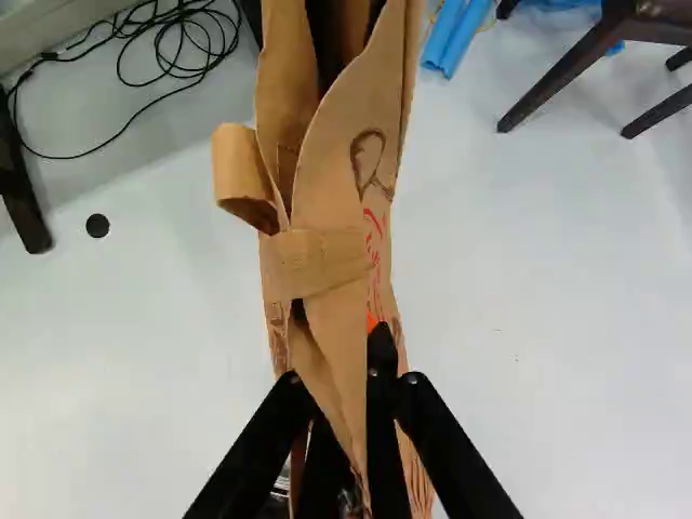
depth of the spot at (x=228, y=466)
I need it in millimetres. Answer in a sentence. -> The scene depth at the spot at (x=228, y=466) is 88 mm.
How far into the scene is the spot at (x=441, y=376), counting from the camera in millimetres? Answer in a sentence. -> Looking through the camera, the spot at (x=441, y=376) is about 793 mm away.
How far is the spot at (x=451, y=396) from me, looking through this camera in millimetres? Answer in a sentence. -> The depth of the spot at (x=451, y=396) is 792 mm.
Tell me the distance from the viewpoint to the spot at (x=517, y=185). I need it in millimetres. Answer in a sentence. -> Seen from the camera, the spot at (x=517, y=185) lies at a depth of 804 mm.
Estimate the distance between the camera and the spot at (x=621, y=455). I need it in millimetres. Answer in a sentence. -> Along the camera's viewing axis, the spot at (x=621, y=455) is 795 mm out.
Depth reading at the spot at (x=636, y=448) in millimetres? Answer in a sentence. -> The depth of the spot at (x=636, y=448) is 797 mm.
